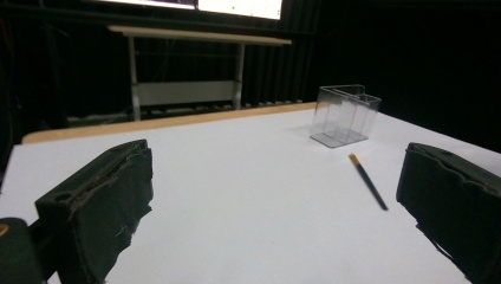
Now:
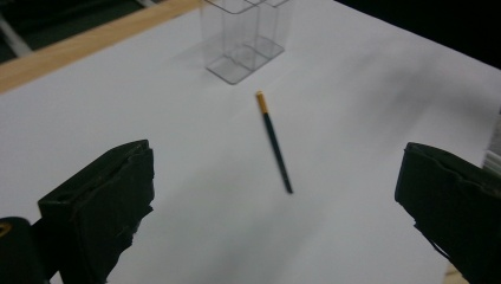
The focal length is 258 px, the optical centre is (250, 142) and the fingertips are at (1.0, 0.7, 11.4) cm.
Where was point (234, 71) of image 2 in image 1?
[332, 141]
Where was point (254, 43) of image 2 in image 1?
[347, 132]
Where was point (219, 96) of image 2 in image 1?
[319, 152]
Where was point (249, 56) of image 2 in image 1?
[343, 137]
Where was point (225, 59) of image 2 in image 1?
[324, 135]
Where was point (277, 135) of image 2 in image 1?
[370, 177]
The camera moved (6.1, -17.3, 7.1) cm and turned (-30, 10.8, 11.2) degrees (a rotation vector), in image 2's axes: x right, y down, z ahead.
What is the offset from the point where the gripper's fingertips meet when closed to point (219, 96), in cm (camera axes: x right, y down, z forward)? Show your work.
Match in image 1: (319, 152)
Lens distortion: small
With the camera's turn undone = (319, 152) rotated by (30, -10.8, -11.2) degrees = (260, -2)
Parallax in y = -2 - 96 = -98 px
Pixels from centre = -2 - 142 = -144 px
Depth = (focal length * move down - pixels from centre * move ahead) / parallax = (258 * (-17.3) - (-144) * 7.1) / (-98) = (-4463.4 - (-1022.4)) / (-98) = -3441 / (-98) = 35.1 cm
Right of the camera = (x - centre x) * depth / focal length = (219 - 250) * 35.1 / 258 = -4.2 cm
Down from the camera = (y - centre y) * depth / focal length = (96 - 142) * 35.1 / 258 = -6.3 cm
From the fingertips = (right, down, depth) - fingertips = (-4.2, -6.3, 35.1) - (1.0, 0.7, 11.4) = (-5.2, -7.0, 23.7) cm
Would closing now pinch that exact spot? no
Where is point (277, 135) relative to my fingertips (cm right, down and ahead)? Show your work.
Match in image 1: (370, 177)
Lens distortion: small
With the camera's turn undone = (370, 177) rotated by (30, -10.8, -11.2) degrees = (313, 18)
Parallax in y = 18 - 135 = -117 px
Pixels from centre = 18 - 142 = -124 px
Depth = (focal length * move down - pixels from centre * move ahead) / parallax = (258 * (-17.3) - (-124) * 7.1) / (-117) = (-4463.4 - (-880.4)) / (-117) = -3583 / (-117) = 30.6 cm
Right of the camera = (x - centre x) * depth / focal length = (277 - 250) * 30.6 / 258 = 3.2 cm
Down from the camera = (y - centre y) * depth / focal length = (135 - 142) * 30.6 / 258 = -0.8 cm
From the fingertips = (right, down, depth) - fingertips = (3.2, -0.8, 30.6) - (1.0, 0.7, 11.4) = (2.2, -1.5, 19.2) cm
Would closing now pinch that exact spot? no
